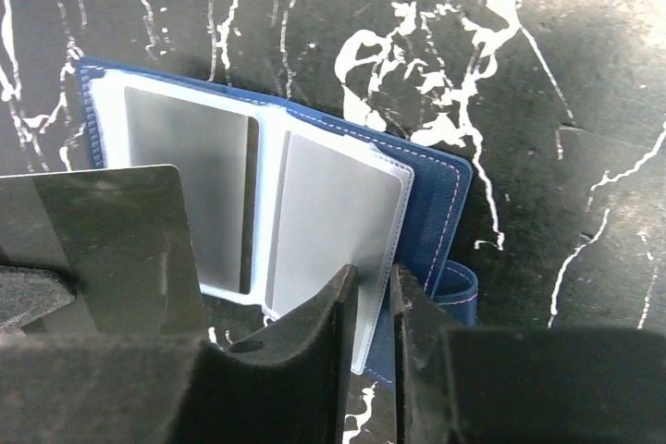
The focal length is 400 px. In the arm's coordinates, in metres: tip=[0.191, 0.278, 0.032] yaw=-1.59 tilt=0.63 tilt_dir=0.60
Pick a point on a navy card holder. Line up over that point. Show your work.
Navy card holder: at (435, 203)
Spot straight below the gripper: (378, 266)
Gap right in the picture ~ 0.020 m
Gap up in the picture ~ 0.026 m
Picture right, in the arm's axes = (cos(yaw), sin(yaw)) = (cos(-1.59), sin(-1.59)) = (-0.019, -1.000)
Picture up, in the arm's axes = (-sin(yaw), cos(yaw)) = (1.000, -0.019)
Move = gap right * picture right + gap up * picture up = 0.020 * (-0.019, -1.000) + 0.026 * (1.000, -0.019) = (0.026, -0.020) m
New position = tip + move = (0.191, 0.278) + (0.026, -0.020) = (0.217, 0.258) m
Distance to move = sqrt(0.026**2 + (-0.020)**2) = 0.033 m
Lined up to begin with (within 0.02 m)? 0.033 >= 0.02, so no
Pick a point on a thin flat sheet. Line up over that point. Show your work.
Thin flat sheet: at (102, 240)
Spot straight below the gripper: (378, 266)
Gap right in the picture ~ -0.072 m
Gap up in the picture ~ 0.021 m
Picture right, in the arm's axes = (cos(yaw), sin(yaw)) = (cos(-1.59), sin(-1.59)) = (-0.019, -1.000)
Picture up, in the arm's axes = (-sin(yaw), cos(yaw)) = (1.000, -0.019)
Move = gap right * picture right + gap up * picture up = -0.072 * (-0.019, -1.000) + 0.021 * (1.000, -0.019) = (0.022, 0.072) m
New position = tip + move = (0.191, 0.278) + (0.022, 0.072) = (0.213, 0.350) m
Distance to move = sqrt(0.022**2 + 0.072**2) = 0.075 m
Lined up to begin with (within 0.02 m)? 0.075 >= 0.02, so no
